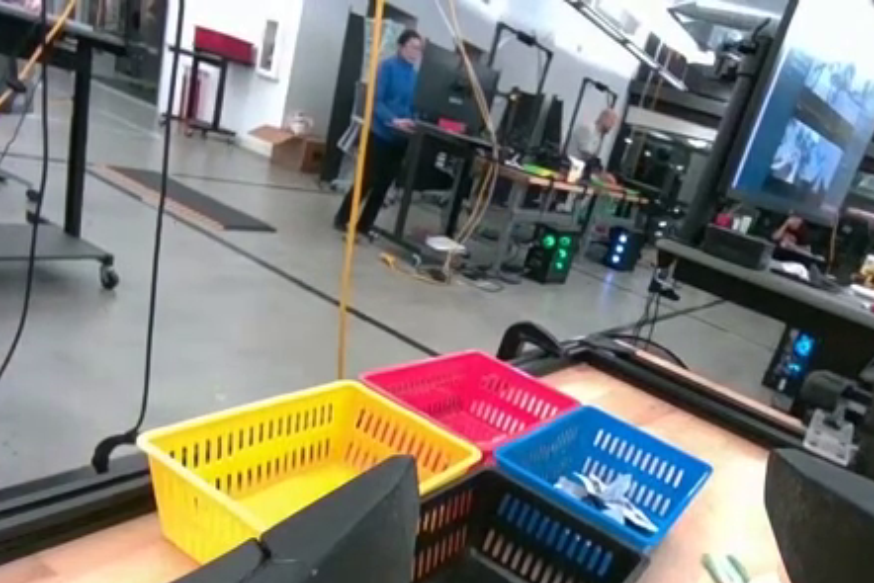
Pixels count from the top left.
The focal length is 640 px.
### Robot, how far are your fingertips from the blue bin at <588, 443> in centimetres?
41.0 cm

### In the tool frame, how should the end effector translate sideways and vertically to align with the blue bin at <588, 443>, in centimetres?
right by 3.6 cm; down by 18.1 cm

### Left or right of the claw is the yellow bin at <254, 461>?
left

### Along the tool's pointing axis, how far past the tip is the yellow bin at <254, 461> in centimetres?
22.5 cm

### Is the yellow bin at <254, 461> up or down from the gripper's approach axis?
down

